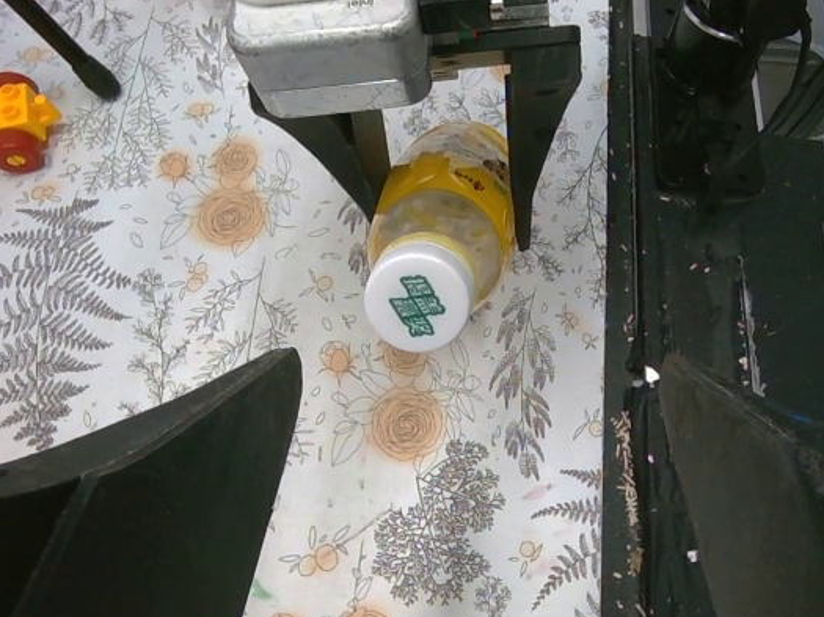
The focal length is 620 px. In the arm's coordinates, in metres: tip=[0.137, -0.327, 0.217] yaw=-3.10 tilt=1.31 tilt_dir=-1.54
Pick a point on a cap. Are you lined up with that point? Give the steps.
Cap: at (418, 299)
Going straight down, the gripper lands at: (473, 482)
Gap right in the image ≈ -0.017 m
Gap up in the image ≈ 0.023 m
Image right, in the arm's axes = (cos(yaw), sin(yaw)) = (cos(-3.10), sin(-3.10)) = (-0.999, -0.042)
Image up, in the arm's axes = (-sin(yaw), cos(yaw)) = (0.042, -0.999)
Move = gap right × image right + gap up × image up = -0.017 × (-0.999, -0.042) + 0.023 × (0.042, -0.999) = (0.018, -0.022) m
Goal = tip + move = (0.137, -0.327) + (0.018, -0.022) = (0.155, -0.349) m
Distance to move = √(0.018² + (-0.022)²) = 0.028 m
Lined up (within 0.02 m)? 0.028 ≥ 0.02, so no
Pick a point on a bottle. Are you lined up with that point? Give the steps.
Bottle: at (444, 178)
Going straight down, the gripper lands at: (473, 482)
Gap right in the image ≈ -0.013 m
Gap up in the image ≈ 0.083 m
Image right, in the arm's axes = (cos(yaw), sin(yaw)) = (cos(-3.10), sin(-3.10)) = (-0.999, -0.042)
Image up, in the arm's axes = (-sin(yaw), cos(yaw)) = (0.042, -0.999)
Move = gap right × image right + gap up × image up = -0.013 × (-0.999, -0.042) + 0.083 × (0.042, -0.999) = (0.016, -0.082) m
Goal = tip + move = (0.137, -0.327) + (0.016, -0.082) = (0.153, -0.409) m
Distance to move = √(0.016² + (-0.082)²) = 0.084 m
Lined up (within 0.02 m)? 0.084 ≥ 0.02, so no
